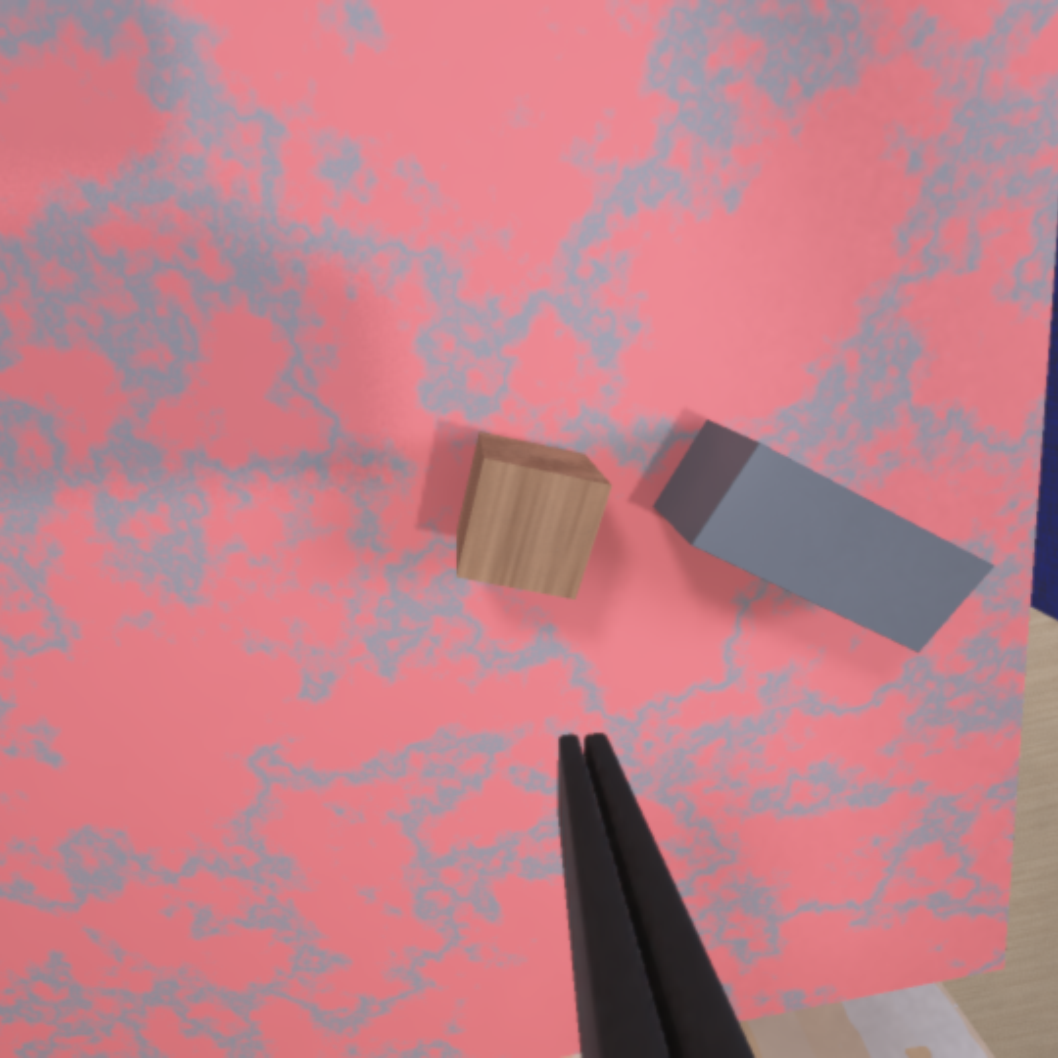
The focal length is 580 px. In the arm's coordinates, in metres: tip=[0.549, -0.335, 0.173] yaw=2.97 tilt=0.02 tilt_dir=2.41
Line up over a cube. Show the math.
Cube: pixel (529, 516)
Spot straight below the gripper: (513, 519)
Offset right in the picture ≈ 0.006 m
Offset up in the picture ≈ 0.001 m
Picture right, in the arm's axes = (cos(yaw), sin(yaw)) = (cos(2.97), sin(2.97)) = (-0.985, 0.171)
Picture up, in the arm's axes = (-sin(yaw), cos(yaw)) = (-0.171, -0.985)
Move = offset right × picture right + offset up × picture up = 0.006 × (-0.985, 0.171) + 0.001 × (-0.171, -0.985) = (-0.006, 0.000) m
New position = tip + move = (0.549, -0.335) + (-0.006, 0.000) = (0.543, -0.335) m
Length of the move = √((-0.006)² + 0.000²) = 0.006 m
Lined up to begin with (within 0.02 m)? 0.006 < 0.02, so yes
